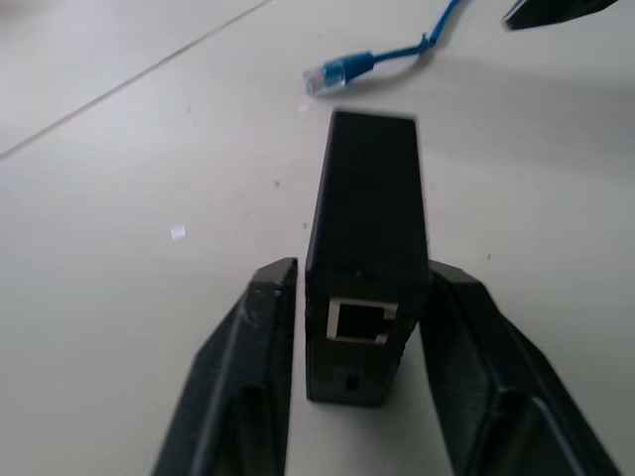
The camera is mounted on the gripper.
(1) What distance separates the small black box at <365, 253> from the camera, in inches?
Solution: 3 inches
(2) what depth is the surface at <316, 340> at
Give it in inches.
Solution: 4 inches
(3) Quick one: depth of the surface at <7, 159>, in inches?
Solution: 8 inches
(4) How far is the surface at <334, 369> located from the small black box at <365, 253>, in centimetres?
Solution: 4 centimetres
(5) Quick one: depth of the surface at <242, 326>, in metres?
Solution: 0.07 metres
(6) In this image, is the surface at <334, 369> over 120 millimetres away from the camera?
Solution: no
